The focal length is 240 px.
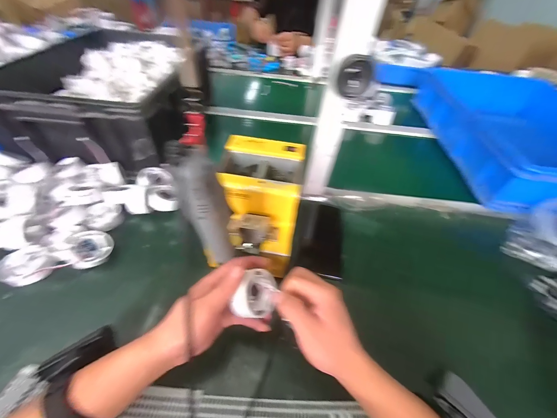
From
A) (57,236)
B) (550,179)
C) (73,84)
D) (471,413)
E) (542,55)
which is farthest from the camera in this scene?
(542,55)

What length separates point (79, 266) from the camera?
1.218ft

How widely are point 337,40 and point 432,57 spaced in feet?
3.102

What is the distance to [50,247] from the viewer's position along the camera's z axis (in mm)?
384

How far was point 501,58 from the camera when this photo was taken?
1.877 m

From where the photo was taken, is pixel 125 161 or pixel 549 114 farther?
pixel 549 114

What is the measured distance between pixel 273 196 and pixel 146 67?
1.688 ft

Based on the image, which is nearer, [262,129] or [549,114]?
[549,114]

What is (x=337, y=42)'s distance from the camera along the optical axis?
32.0 cm

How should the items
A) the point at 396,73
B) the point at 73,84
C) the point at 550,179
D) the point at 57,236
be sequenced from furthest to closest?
1. the point at 396,73
2. the point at 73,84
3. the point at 550,179
4. the point at 57,236

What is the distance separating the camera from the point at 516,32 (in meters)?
1.766

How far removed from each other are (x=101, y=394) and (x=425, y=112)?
1.011 m

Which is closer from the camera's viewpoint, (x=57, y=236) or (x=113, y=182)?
(x=57, y=236)

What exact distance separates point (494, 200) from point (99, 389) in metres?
0.730

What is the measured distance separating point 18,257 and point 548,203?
955mm

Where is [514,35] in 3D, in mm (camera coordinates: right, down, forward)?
(1777, -1311, 1787)

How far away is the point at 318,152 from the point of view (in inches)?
17.30

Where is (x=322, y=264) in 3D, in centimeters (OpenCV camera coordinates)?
(11.2, 14.3, 60.7)

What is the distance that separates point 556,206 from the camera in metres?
0.471

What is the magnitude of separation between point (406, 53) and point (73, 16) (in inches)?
56.95

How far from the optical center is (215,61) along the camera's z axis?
100.4 cm

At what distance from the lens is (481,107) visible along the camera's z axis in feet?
2.747

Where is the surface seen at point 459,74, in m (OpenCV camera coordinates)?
(0.666, -0.495, 0.870)
